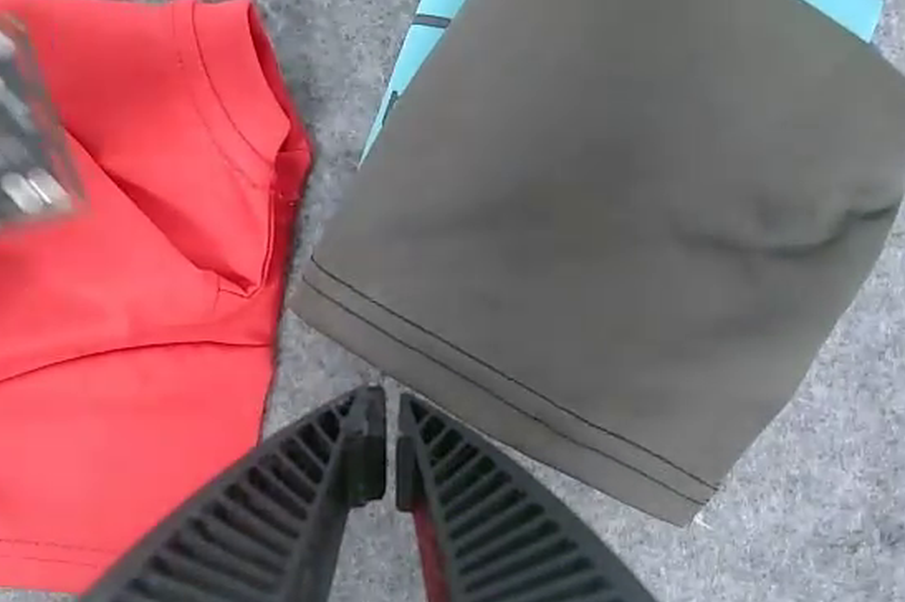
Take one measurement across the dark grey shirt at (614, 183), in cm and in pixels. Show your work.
Real size ≈ 16.8 cm
Opposite edges: (392, 76), (853, 298)
Apparent size = √((853 − 392)² + (298 − 76)²) = 512 px
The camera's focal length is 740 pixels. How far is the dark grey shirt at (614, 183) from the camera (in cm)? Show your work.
Distance from the camera = focal length × real size / apparent size = 740 × 16.8 / 512 = 24.3 cm
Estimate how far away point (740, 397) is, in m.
0.24
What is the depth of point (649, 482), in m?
0.24
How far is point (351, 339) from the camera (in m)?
0.24
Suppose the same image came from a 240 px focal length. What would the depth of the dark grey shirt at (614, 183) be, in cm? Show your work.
Distance from the camera = focal length × real size / apparent size = 240 × 16.8 / 512 = 7.9 cm
